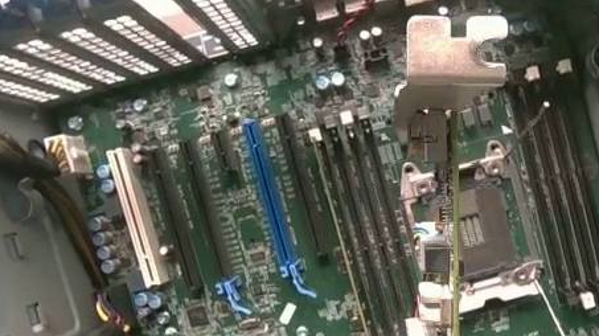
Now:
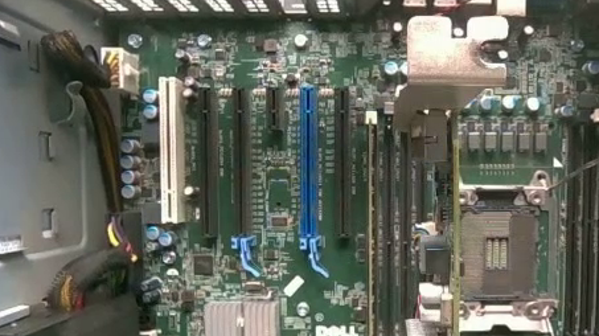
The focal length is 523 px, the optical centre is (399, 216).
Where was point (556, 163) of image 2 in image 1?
[505, 130]
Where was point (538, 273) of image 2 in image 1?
[516, 239]
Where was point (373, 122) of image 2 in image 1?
[318, 139]
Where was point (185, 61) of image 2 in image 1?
[128, 129]
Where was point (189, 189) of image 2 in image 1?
[164, 249]
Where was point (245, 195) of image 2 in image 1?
[218, 240]
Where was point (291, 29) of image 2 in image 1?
[219, 72]
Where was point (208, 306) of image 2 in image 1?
out of view
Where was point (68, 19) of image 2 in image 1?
[2, 121]
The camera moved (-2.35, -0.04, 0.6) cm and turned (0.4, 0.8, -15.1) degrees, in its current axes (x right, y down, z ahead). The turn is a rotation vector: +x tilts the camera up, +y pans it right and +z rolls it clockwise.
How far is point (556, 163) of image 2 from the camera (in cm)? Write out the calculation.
In image 1: (505, 130)
Lens distortion: small
Without the rotation = (505, 130) rotated by (-0.4, -0.8, 15.1) degrees = (516, 163)
Parallax in x = 516 − 556 = -40 px
Pixels from centre = 516 − 399 = 117 px
Depth = (focal length × move right − pixels from centre × move ahead) / parallax = (523 × (-2.35) − 117 × 0.6) / (-40) = (-1229.05 − 70.2) / (-40) = -1299.25 / (-40) = 32.5 cm
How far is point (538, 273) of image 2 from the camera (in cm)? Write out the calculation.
In image 1: (516, 239)
Lens distortion: small
Without the rotation = (516, 239) rotated by (-0.4, -0.8, 15.1) degrees = (498, 271)
Parallax in x = 498 − 538 = -40 px
Pixels from centre = 498 − 399 = 99 px
Depth = (focal length × move right − pixels from centre × move ahead) / parallax = (523 × (-2.35) − 99 × 0.6) / (-40) = (-1229.05 − 59.4) / (-40) = -1288.45 / (-40) = 32.2 cm
